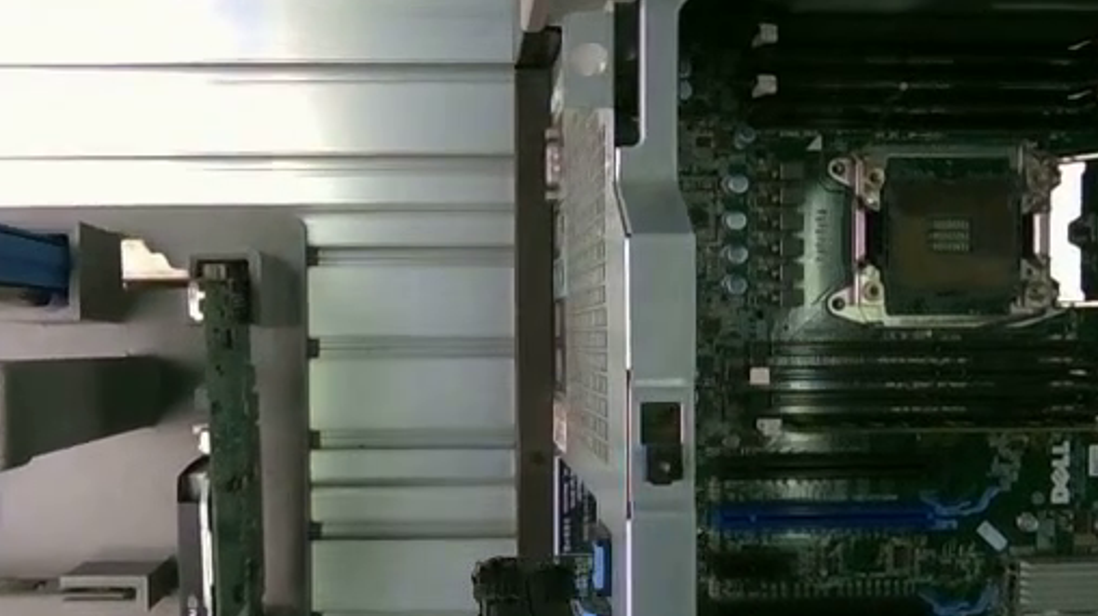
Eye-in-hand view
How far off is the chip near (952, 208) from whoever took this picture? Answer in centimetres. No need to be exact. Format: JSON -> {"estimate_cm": 35}
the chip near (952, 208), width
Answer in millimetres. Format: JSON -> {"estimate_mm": 59}
